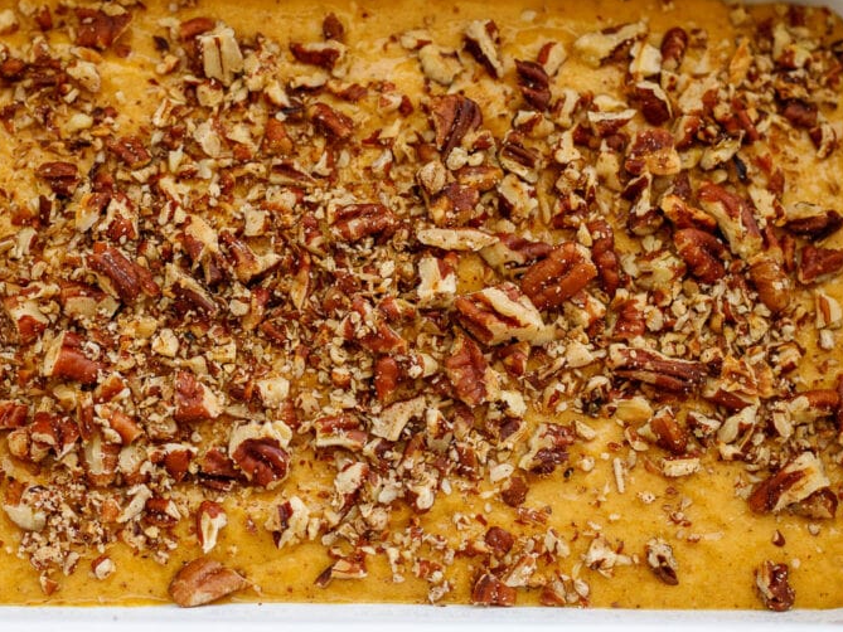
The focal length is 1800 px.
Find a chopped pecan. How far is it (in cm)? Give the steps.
Location: (502, 316)
Edges: (455, 304), (555, 330)
Size in the image = √((555 - 455)² + (330 - 304)²) = 103 px
Real size ≈ 1.9 cm
Distance = focal length · real size / size in the image = 1800 · 1.9 / 103 = 33.2 cm
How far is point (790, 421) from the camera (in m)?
0.333
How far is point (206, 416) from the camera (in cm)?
33.0
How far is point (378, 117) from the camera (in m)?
0.344
